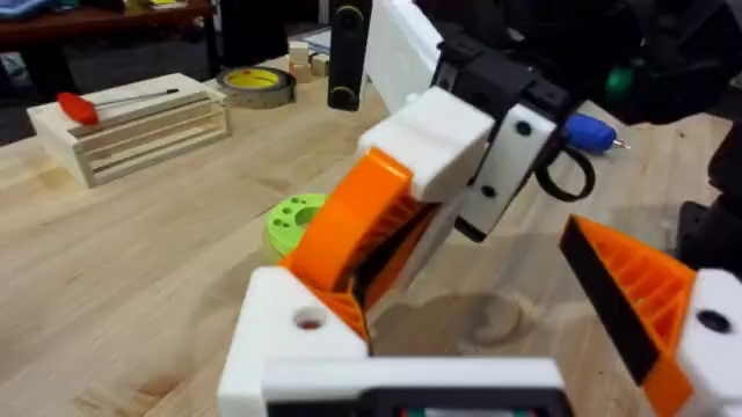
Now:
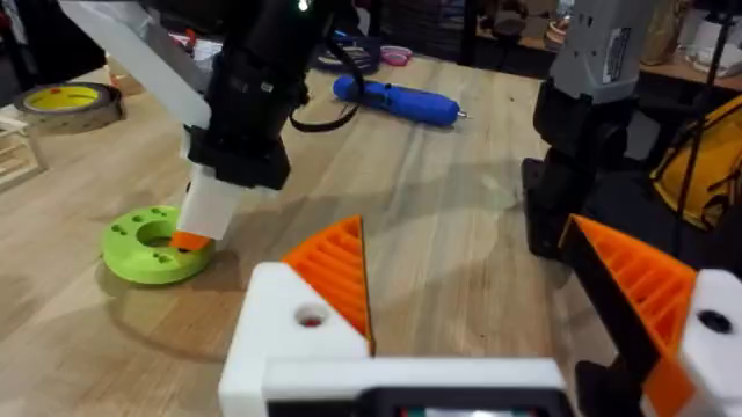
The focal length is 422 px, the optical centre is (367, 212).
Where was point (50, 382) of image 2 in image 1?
[214, 303]
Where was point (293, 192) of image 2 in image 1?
hidden
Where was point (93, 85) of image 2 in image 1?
[275, 70]
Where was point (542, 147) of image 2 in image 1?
[710, 192]
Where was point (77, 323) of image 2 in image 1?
[238, 262]
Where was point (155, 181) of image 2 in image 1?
[312, 159]
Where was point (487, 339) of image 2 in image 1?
[603, 376]
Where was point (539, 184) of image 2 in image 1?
[699, 230]
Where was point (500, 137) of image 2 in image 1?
[659, 173]
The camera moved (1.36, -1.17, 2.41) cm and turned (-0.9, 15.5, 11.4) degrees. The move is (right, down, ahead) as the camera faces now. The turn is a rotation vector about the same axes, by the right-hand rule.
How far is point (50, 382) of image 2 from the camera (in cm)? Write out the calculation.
In image 1: (214, 303)
Lens distortion: small
With the camera's turn undone = (214, 303) rotated by (0.9, -15.5, -11.4) degrees = (94, 354)
Shift in x = 94 - 50 = 44 px
Pixels from centre = 94 - 367 = -273 px
Depth = (focal length * move right - pixels from centre * move ahead) / shift = (422 * 1.36 - (-273) * 2.41) / 44 = (573.92 - (-657.93)) / 44 = 1231.85 / 44 = 28.0 cm
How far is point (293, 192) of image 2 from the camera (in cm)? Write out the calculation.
In image 1: hidden, so can't triangulate
Depth by eye ≈ 47.7 cm
